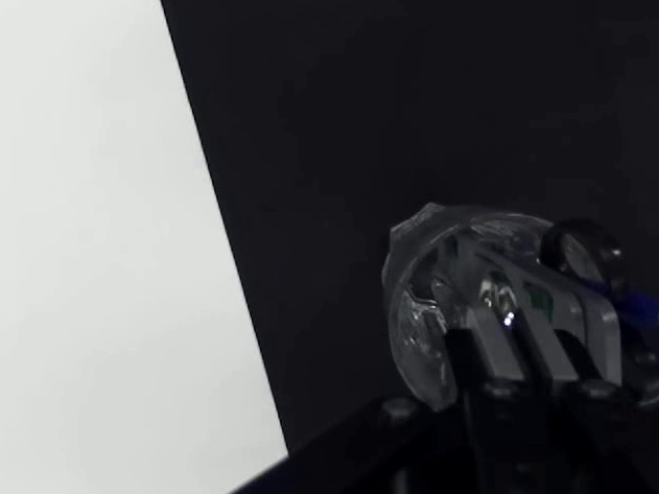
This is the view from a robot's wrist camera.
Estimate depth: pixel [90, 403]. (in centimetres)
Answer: The depth is 40.7 centimetres.
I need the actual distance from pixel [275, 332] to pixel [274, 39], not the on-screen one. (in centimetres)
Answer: About 14.8 centimetres, straight-line.
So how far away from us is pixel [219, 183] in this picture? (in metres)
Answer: Depth: 0.386 metres.
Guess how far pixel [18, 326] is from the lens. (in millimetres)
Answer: The camera is 399 millimetres from pixel [18, 326].
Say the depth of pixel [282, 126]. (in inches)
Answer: That's 15.0 inches.
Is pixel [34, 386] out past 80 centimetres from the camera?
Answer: No
